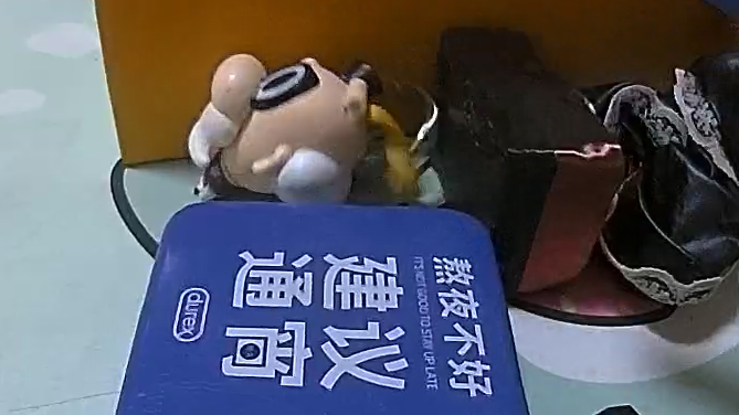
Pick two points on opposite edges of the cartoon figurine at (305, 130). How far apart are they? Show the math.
Real size ≈ 4.7 cm
Edges: (195, 123), (403, 137)
Size in the image = √((403 − 195)² + (137 − 123)²) = 208 px
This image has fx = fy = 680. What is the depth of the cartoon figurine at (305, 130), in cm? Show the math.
Distance = focal length × real size / size in the image = 680 × 4.7 / 208 = 15.4 cm
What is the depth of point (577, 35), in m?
0.166
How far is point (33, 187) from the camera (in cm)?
17.3
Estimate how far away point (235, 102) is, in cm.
14.5
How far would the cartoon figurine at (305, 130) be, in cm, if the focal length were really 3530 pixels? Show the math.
Distance = focal length × real size / size in the image = 3530 × 4.7 / 208 = 79.8 cm
